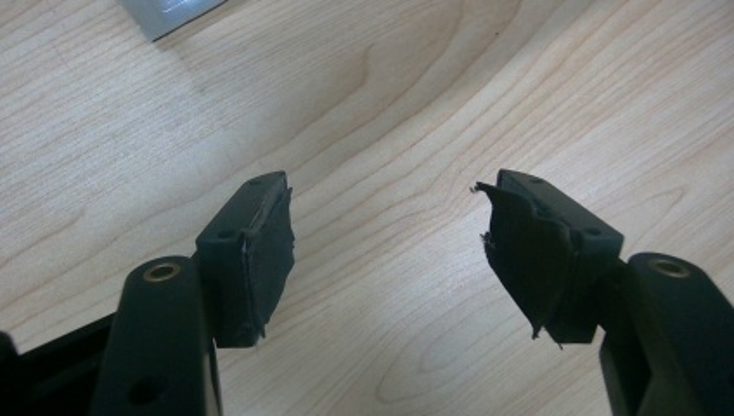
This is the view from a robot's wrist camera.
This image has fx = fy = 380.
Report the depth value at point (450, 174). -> 0.167 meters.
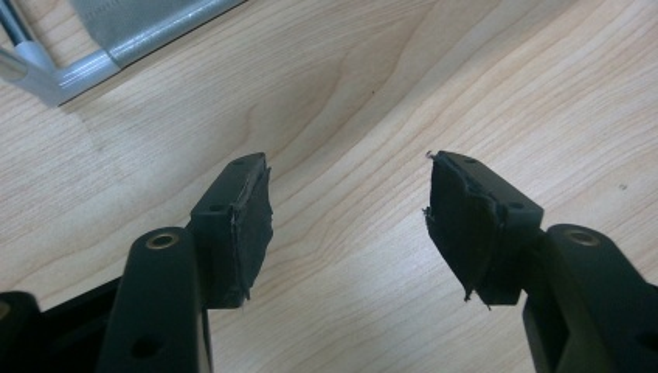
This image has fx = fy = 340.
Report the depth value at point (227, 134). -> 0.162 meters.
